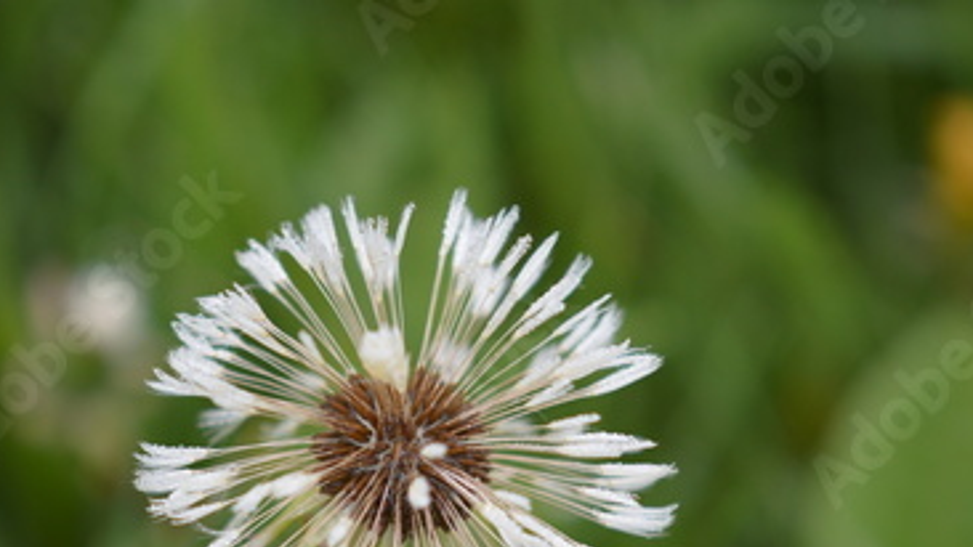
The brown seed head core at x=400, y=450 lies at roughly 192mm from the camera.
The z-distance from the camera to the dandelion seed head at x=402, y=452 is 192mm.
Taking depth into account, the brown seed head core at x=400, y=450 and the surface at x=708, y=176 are 147mm apart.
